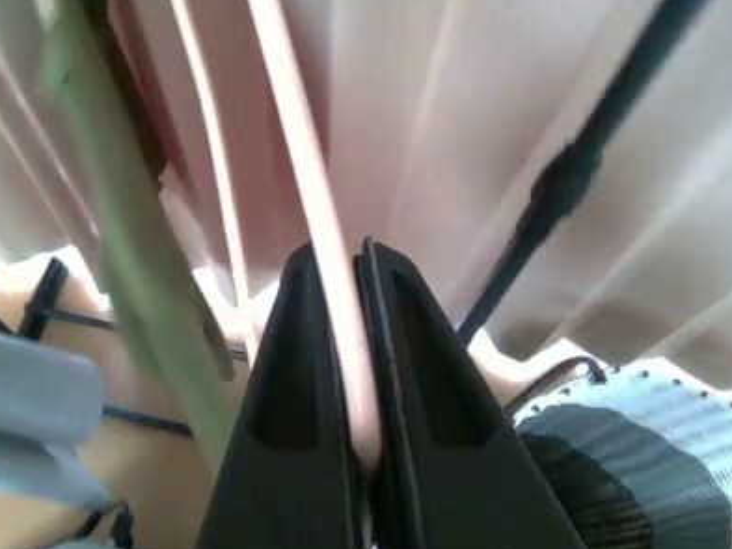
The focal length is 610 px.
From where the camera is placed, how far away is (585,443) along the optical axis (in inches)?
36.55

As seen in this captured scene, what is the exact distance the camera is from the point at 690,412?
791 millimetres

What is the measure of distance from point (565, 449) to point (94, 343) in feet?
2.684

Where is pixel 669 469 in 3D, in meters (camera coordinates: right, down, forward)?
(0.417, 0.272, 0.880)

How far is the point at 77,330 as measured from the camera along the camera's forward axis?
1.057 metres

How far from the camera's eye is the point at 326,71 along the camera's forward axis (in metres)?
0.595

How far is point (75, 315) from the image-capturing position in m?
1.065

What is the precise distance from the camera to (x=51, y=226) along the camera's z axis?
95.7 cm

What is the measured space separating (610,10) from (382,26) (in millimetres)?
189

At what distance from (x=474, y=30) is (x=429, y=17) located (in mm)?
43

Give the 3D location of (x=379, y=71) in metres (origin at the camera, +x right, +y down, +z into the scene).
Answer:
(0.010, -0.198, 0.598)

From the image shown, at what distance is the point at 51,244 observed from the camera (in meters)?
1.028

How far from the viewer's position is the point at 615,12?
1.745 ft

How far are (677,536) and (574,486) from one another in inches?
5.78

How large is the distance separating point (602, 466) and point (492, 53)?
662 mm

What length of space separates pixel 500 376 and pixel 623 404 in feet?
1.130

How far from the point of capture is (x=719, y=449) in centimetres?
81.3

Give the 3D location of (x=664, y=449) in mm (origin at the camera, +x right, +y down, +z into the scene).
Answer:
(402, 239, 864)
